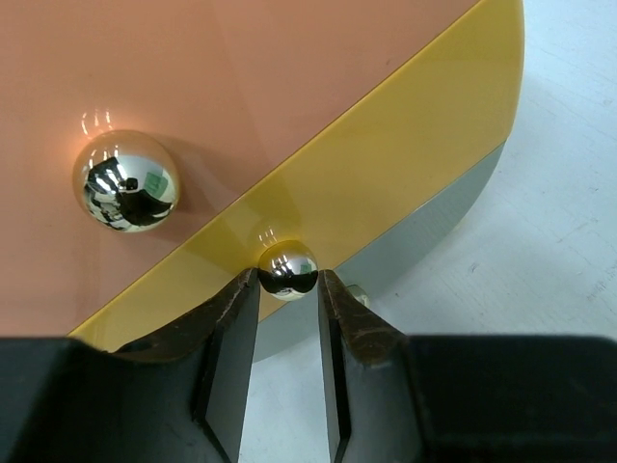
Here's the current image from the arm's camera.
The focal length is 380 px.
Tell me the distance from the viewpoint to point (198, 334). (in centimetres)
8.3 cm
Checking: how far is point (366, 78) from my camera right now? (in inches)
4.6 in
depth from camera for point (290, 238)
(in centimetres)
15.5 cm
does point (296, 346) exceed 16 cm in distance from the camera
yep
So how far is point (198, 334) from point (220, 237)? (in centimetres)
6.0 cm
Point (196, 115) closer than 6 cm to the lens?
nope
